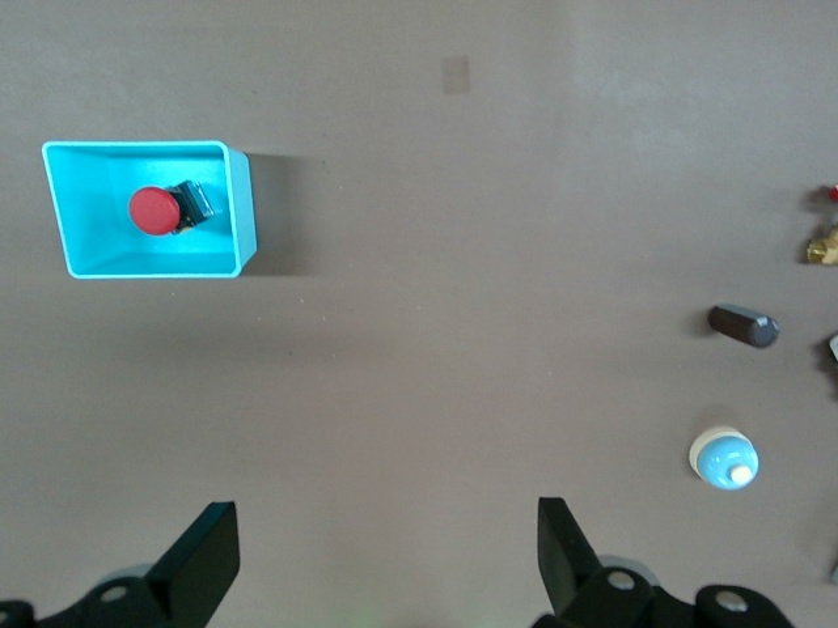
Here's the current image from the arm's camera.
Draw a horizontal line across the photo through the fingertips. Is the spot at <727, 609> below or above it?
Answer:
below
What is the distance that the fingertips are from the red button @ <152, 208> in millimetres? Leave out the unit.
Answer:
343
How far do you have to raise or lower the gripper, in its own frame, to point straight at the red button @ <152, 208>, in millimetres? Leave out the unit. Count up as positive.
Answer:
129
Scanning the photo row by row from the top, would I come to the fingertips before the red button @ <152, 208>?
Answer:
no
